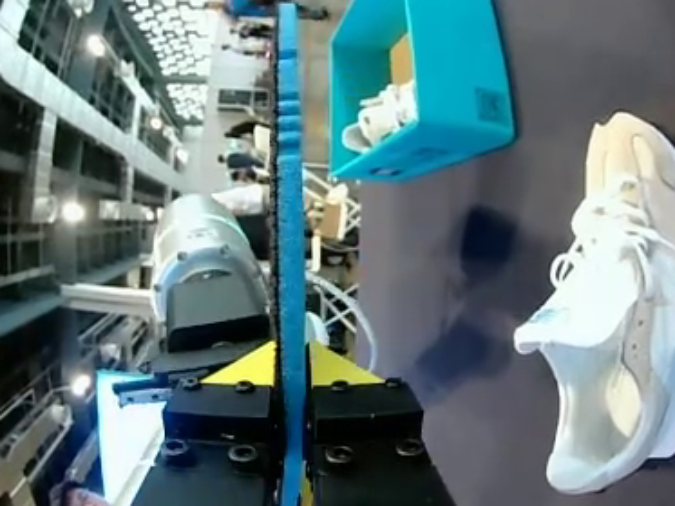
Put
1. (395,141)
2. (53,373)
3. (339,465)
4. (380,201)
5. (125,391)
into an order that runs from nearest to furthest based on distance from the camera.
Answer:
(339,465)
(125,391)
(395,141)
(380,201)
(53,373)

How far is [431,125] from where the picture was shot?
1.265 ft

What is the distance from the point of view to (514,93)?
0.405m

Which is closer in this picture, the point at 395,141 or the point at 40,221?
the point at 395,141

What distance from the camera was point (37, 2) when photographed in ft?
11.927

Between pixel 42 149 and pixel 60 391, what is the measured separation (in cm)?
465.9

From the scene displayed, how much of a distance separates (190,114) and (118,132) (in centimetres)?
152.8

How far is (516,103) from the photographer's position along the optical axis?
0.407 meters

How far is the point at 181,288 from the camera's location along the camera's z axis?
0.259 meters

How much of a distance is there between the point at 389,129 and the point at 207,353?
0.453 metres

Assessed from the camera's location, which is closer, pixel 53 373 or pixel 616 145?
pixel 616 145

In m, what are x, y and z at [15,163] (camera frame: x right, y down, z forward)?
(-5.011, -1.243, 4.262)

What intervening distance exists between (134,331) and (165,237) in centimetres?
752.8

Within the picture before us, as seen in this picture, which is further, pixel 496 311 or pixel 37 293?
pixel 37 293

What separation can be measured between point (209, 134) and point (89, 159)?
253.5 cm

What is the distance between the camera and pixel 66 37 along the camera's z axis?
4644mm

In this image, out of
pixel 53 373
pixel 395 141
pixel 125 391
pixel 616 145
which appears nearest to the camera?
pixel 125 391

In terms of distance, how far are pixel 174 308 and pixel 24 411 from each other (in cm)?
739.0

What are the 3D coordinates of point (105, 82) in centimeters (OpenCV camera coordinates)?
(-455.3, -330.0, 595.3)

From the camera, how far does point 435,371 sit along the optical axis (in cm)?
60.5

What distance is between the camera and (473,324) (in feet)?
1.679

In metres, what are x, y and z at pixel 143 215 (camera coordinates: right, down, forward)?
(-4.029, -0.702, 7.208)

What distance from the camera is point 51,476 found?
4590 millimetres
